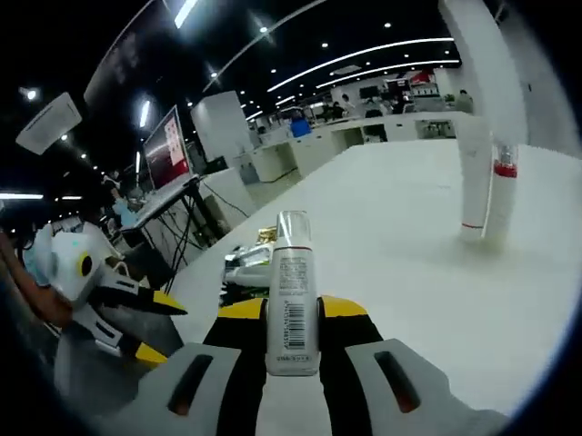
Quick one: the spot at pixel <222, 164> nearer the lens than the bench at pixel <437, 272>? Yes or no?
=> No
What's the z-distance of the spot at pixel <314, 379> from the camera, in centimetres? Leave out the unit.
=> 13.9
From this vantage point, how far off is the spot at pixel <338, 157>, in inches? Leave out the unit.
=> 35.4
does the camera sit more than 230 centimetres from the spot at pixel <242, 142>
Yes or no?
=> Yes
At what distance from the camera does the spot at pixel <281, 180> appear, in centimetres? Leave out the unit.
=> 374.9
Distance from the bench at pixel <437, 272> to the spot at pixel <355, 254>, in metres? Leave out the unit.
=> 0.138
